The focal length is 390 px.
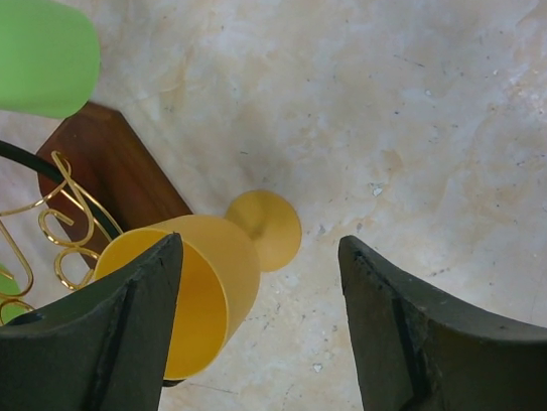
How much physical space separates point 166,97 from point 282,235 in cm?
16.9

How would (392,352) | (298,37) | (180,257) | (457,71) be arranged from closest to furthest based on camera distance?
1. (392,352)
2. (180,257)
3. (457,71)
4. (298,37)

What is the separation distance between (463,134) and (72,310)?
0.957ft

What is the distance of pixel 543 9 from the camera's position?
26.6 cm

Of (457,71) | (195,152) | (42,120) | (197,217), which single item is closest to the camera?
(197,217)

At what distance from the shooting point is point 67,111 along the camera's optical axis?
0.908 ft

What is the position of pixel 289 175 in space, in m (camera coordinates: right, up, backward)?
(0.014, 0.026, -0.342)

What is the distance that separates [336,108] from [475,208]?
0.429ft

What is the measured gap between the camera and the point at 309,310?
1.172ft

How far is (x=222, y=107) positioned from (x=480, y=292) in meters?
0.261

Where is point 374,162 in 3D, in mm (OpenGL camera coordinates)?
(80, 34, -318)

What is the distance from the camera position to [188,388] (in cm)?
41.5

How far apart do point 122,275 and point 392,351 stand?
0.228ft

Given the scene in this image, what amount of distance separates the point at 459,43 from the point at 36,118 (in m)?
0.420

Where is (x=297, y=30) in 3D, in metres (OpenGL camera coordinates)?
(0.020, 0.143, -0.319)

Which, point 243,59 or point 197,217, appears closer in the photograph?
point 197,217

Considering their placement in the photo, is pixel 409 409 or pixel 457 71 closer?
pixel 409 409

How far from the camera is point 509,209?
29.4cm

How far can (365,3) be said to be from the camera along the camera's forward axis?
299 millimetres

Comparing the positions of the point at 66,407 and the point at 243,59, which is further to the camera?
the point at 243,59

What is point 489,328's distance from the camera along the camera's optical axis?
0.066m

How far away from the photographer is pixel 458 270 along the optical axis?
1.023 ft

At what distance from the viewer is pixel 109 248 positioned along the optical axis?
8.16 inches
